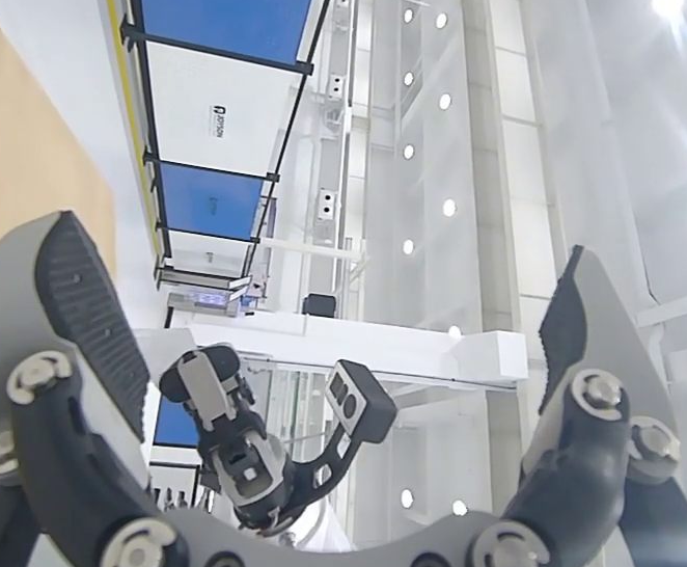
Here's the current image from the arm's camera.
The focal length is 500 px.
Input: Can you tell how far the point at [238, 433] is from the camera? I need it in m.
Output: roughly 0.367 m
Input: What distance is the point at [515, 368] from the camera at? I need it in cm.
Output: roughly 705.7 cm
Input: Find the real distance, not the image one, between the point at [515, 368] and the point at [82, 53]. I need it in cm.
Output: roughly 645.4 cm
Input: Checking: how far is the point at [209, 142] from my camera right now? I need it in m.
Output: roughly 3.805 m
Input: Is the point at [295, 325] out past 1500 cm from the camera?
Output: no
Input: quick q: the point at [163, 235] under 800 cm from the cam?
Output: yes
